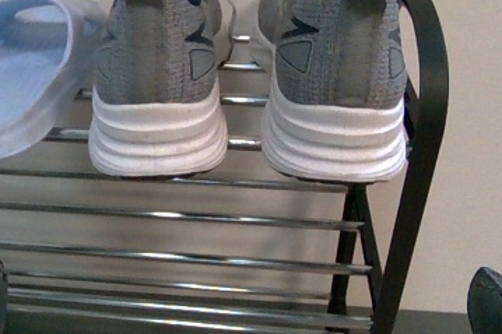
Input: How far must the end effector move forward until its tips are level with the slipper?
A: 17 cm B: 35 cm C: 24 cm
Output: B
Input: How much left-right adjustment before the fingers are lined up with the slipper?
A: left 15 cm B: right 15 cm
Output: A
